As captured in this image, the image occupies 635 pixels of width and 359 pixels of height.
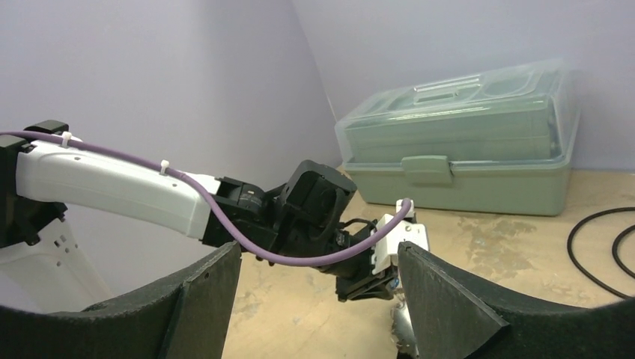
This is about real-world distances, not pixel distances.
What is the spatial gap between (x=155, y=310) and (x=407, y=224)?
31.7cm

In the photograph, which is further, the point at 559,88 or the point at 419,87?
the point at 419,87

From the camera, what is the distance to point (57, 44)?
60.4 cm

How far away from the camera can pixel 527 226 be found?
542 millimetres

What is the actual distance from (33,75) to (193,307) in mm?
730

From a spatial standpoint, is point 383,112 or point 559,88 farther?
point 383,112

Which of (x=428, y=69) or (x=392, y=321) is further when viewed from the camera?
(x=428, y=69)

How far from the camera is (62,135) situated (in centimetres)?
33.0

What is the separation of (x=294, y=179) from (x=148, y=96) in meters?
0.53

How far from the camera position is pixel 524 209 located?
0.55 metres

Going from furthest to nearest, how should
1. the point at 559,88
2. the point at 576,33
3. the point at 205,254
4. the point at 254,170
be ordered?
the point at 254,170, the point at 205,254, the point at 576,33, the point at 559,88

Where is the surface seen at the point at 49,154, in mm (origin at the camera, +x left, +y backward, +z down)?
(258, -302, -27)

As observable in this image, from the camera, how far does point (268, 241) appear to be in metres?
0.35

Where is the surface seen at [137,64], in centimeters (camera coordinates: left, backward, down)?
(39.8, -68.9, -25.5)

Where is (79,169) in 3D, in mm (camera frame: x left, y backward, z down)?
(235, -309, -14)

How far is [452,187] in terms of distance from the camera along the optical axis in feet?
1.97

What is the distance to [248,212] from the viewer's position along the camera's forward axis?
0.34m

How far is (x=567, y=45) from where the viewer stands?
54.7cm

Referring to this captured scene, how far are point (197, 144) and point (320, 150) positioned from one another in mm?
386

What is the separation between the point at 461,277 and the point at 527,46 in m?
0.66

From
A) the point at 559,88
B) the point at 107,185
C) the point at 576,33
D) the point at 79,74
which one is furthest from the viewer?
the point at 79,74

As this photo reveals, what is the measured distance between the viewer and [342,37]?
860 mm

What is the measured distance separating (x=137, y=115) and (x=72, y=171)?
0.44 meters
